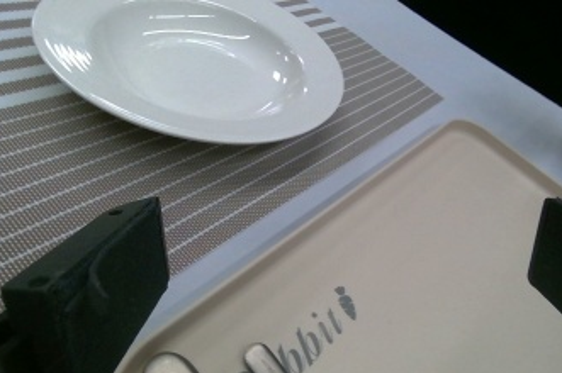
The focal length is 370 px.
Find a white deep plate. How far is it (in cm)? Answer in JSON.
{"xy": [214, 72], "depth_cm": 29.9}
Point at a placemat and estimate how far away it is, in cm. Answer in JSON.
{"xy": [53, 161], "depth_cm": 20.9}
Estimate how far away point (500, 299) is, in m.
0.248
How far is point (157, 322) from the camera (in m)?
0.174
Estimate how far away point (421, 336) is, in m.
0.211
